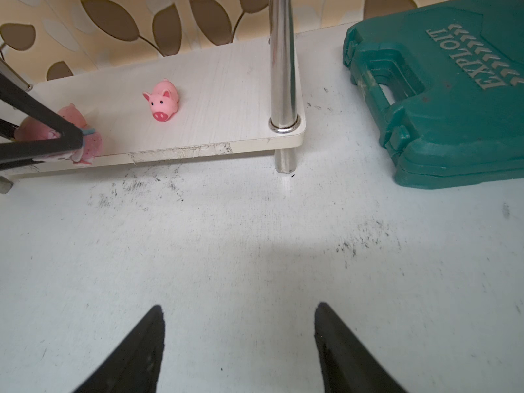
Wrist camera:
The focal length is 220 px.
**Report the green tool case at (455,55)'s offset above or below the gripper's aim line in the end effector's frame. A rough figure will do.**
Should be 4 inches up.

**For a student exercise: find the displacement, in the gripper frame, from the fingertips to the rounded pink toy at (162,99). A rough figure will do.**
The rounded pink toy at (162,99) is 3 inches to the left, 3 inches up and 8 inches forward.

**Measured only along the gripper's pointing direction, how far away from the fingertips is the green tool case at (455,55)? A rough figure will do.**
About 8 inches along the axis.

